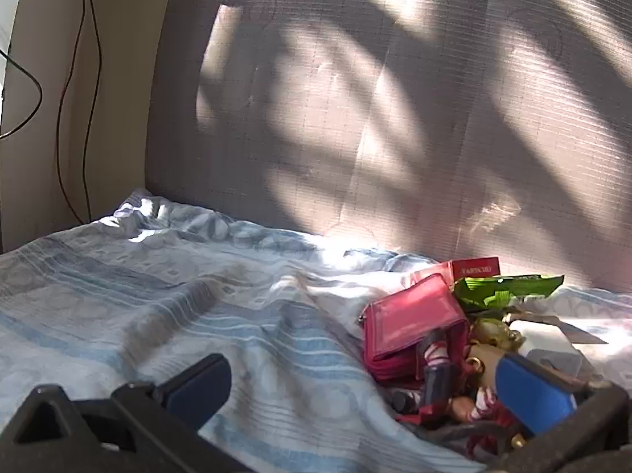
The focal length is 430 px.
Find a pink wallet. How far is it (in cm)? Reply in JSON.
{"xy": [398, 320], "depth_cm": 29.8}
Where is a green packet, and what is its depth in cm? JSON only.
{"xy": [493, 293], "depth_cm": 32.3}
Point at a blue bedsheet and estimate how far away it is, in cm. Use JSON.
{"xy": [160, 285], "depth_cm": 34.5}
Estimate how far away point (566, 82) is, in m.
0.431
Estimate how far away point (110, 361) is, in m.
0.206
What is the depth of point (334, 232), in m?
0.527
